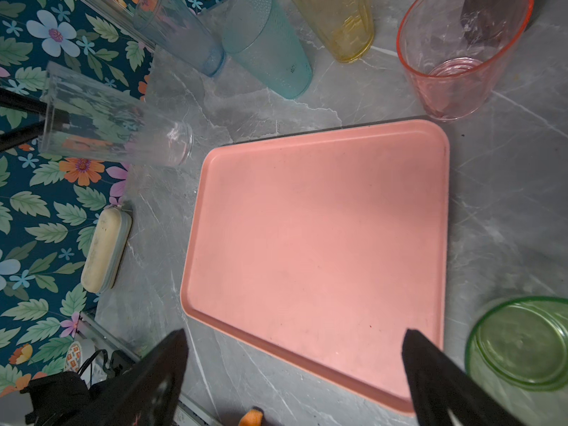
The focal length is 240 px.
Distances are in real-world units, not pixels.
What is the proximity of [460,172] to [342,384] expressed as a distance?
0.778 ft

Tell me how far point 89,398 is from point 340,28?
1.895ft

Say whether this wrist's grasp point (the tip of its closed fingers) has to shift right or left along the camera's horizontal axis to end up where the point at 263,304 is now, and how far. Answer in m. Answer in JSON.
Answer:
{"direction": "left", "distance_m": 0.029}

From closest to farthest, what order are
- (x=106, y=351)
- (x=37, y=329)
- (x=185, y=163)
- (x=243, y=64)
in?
1. (x=243, y=64)
2. (x=185, y=163)
3. (x=106, y=351)
4. (x=37, y=329)

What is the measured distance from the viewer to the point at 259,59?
279 millimetres

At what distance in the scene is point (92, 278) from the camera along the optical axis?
1.785ft

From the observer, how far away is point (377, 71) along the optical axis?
0.973 feet

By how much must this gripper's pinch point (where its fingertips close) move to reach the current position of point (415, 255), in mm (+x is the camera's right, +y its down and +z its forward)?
(131, -9, 145)

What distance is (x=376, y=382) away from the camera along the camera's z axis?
9.60 inches

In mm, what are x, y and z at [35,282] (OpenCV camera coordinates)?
(-586, 152, 576)

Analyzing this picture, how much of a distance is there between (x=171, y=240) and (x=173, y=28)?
342mm

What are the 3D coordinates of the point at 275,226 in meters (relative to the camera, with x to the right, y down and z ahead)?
(-0.011, 0.017, 0.343)

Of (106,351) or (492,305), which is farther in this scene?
(106,351)

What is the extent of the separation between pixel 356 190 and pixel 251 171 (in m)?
0.17

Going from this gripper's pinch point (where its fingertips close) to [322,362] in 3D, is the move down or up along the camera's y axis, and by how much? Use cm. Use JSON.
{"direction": "down", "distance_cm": 11.1}

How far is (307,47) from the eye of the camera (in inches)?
14.39

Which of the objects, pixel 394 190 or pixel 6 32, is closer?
pixel 394 190

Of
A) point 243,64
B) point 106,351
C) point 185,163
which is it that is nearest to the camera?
point 243,64

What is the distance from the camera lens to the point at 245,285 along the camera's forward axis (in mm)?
355

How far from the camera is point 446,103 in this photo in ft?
0.69

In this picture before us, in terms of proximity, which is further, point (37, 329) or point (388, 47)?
point (37, 329)

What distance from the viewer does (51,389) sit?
35.1cm

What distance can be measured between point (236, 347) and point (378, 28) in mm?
451

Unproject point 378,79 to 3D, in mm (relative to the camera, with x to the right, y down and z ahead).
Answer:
(119, -156, 294)

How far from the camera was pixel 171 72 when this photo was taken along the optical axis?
1.942ft

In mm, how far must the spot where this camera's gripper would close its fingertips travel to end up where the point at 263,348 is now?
247

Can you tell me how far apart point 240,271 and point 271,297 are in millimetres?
66
